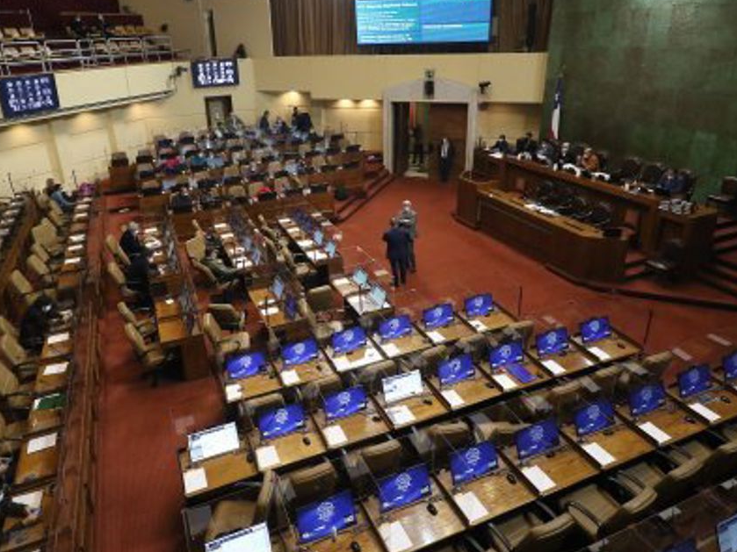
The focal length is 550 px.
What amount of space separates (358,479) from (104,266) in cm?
819

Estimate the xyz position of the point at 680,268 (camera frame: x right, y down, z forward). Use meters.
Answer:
(5.77, -0.18, 10.61)

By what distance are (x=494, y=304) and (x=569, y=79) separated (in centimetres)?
1027

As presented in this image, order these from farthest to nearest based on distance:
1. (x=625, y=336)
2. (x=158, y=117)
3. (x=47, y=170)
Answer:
(x=158, y=117), (x=47, y=170), (x=625, y=336)

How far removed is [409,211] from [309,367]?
5.00 metres

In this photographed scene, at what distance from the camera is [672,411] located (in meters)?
6.30

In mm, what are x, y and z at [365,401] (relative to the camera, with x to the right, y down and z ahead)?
(-43, 1379, 6195)

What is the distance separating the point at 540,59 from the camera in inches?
645

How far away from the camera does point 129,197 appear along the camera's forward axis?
1675cm

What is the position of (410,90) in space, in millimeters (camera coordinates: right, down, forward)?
(1382, -6204, 18109)

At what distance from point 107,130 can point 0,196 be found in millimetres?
4534

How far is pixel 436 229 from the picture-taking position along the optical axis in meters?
14.0

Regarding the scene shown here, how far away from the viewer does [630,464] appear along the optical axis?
19.2 feet

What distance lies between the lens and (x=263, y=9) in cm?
2016

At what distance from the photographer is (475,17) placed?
16926mm

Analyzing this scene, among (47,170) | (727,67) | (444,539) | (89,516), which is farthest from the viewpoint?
(47,170)

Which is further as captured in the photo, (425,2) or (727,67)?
(425,2)

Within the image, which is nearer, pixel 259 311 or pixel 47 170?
pixel 259 311

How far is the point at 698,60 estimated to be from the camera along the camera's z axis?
12333 mm

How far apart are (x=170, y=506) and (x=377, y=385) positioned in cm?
260

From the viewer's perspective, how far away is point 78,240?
1093cm

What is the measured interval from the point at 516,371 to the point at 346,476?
262 centimetres

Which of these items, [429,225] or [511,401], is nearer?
[511,401]
